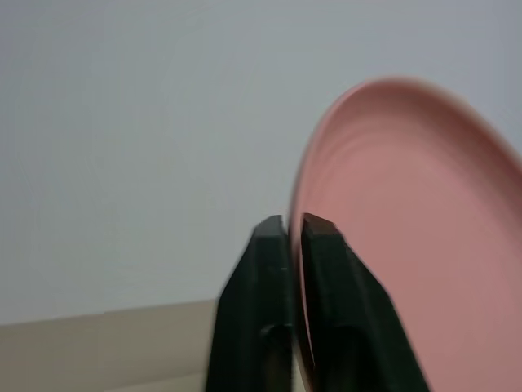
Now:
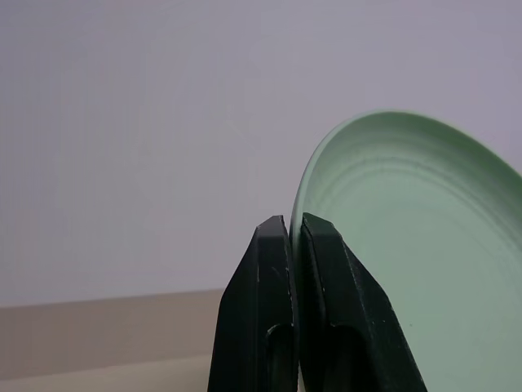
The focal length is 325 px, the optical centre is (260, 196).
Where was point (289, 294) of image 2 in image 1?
on the gripper
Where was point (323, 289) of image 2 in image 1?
on the gripper
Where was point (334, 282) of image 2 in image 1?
on the gripper
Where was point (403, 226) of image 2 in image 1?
hidden
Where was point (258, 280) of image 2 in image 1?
on the gripper
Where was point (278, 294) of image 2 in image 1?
on the gripper
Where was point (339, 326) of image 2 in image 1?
on the gripper
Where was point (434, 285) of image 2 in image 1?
hidden
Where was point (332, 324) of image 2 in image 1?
on the gripper
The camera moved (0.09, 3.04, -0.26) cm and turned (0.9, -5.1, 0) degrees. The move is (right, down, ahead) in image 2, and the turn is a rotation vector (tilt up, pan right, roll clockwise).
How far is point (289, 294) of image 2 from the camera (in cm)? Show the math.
Match in image 1: it moves with the camera, so can't triangulate
Estimated depth ~ 6.4 cm
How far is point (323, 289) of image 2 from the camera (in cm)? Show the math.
Match in image 1: it moves with the camera, so can't triangulate
Estimated depth ~ 6.6 cm
